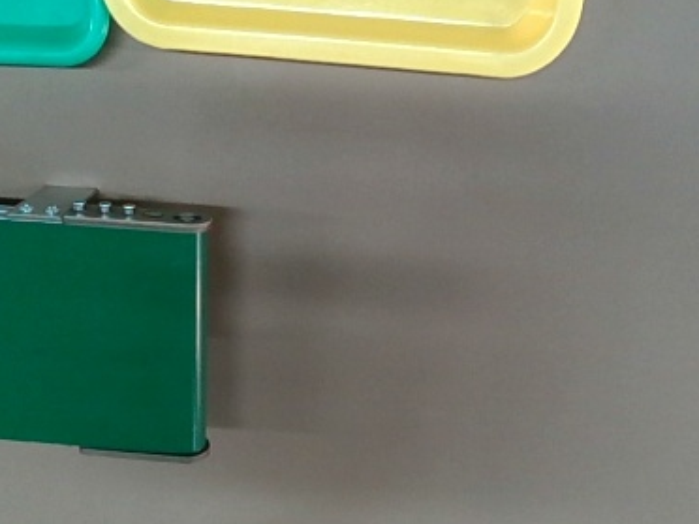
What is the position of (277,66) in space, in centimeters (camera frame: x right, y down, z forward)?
(-4.4, -11.8, 44.3)

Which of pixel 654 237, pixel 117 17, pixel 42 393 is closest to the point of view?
pixel 117 17

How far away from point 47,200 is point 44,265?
4.6cm

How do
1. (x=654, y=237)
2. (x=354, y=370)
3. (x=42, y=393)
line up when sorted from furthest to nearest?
(x=354, y=370)
(x=654, y=237)
(x=42, y=393)

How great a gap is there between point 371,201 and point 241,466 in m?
0.227

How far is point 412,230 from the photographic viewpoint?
1.566 feet

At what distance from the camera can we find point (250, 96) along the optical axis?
1.473 ft

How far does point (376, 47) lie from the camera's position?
41.4 centimetres

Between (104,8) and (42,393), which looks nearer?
(104,8)

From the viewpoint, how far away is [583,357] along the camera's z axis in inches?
20.03

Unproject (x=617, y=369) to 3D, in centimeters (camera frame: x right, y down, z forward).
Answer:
(18.6, 7.5, 51.1)

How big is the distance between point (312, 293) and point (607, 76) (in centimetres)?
22.8

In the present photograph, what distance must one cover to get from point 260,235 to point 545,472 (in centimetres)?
27.6

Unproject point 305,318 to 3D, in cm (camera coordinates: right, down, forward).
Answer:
(-3.1, 3.9, 49.9)

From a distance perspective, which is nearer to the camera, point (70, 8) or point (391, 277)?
point (70, 8)

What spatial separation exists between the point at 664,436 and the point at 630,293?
0.119 m

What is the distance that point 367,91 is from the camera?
44.7cm

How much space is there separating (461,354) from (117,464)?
0.273m

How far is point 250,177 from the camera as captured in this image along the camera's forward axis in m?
0.466

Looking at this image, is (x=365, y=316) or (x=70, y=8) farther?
(x=365, y=316)

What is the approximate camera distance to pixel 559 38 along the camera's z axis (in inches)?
16.25

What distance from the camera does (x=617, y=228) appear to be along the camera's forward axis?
0.476m

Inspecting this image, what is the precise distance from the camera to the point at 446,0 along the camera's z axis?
42.9cm
